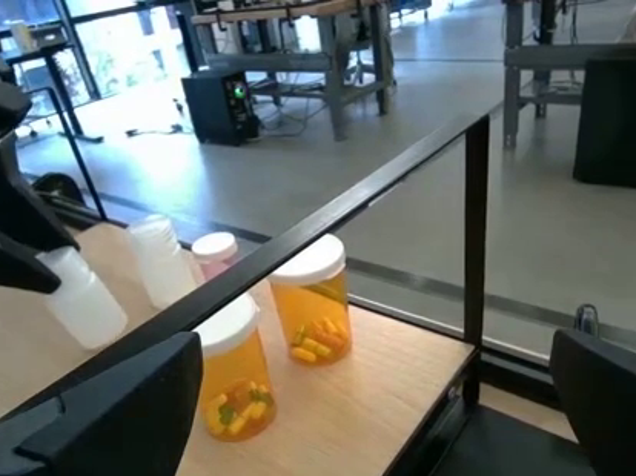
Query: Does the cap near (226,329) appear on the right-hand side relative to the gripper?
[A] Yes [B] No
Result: [B]
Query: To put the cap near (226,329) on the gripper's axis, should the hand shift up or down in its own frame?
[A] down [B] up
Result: [A]
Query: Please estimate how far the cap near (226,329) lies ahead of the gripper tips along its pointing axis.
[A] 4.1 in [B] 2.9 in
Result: [A]
